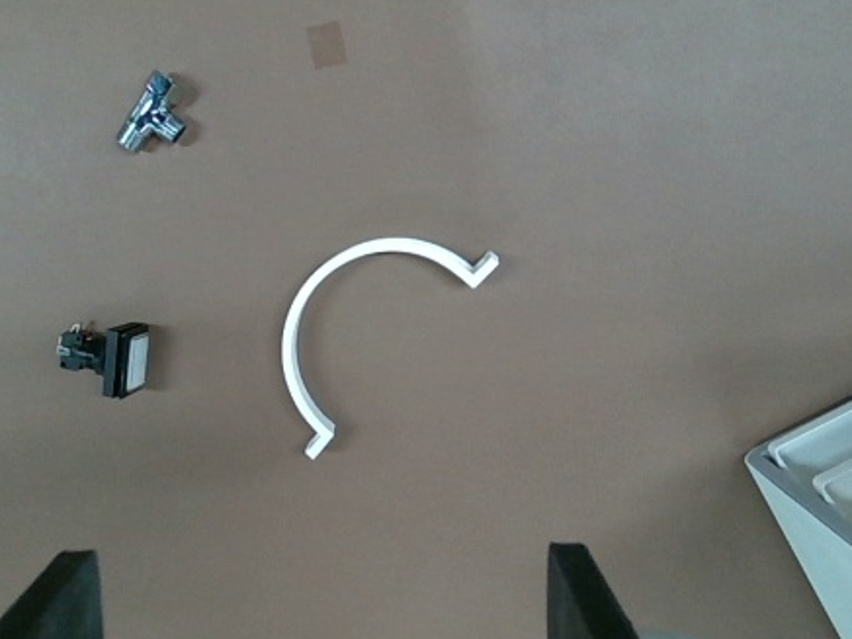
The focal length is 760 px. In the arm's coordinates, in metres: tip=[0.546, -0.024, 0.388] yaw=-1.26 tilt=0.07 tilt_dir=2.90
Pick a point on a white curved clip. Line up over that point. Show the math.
White curved clip: pixel (383, 247)
Spot straight below the gripper: (381, 282)
Error right in the picture ≈ 0.002 m
Error up in the picture ≈ 0.027 m
Picture right, in the arm's axes = (cos(yaw), sin(yaw)) = (cos(-1.26), sin(-1.26)) = (0.306, -0.952)
Picture up, in the arm's axes = (-sin(yaw), cos(yaw)) = (0.952, 0.306)
Move = error right * picture right + error up * picture up = 0.002 * (0.306, -0.952) + 0.027 * (0.952, 0.306) = (0.026, 0.006) m
Goal = tip + move = (0.546, -0.024) + (0.026, 0.006) = (0.572, -0.018) m
Distance to move = sqrt(0.026^2 + 0.006^2) = 0.027 m
Lined up before the move (within 0.02 m)? 0.027 >= 0.02, so no
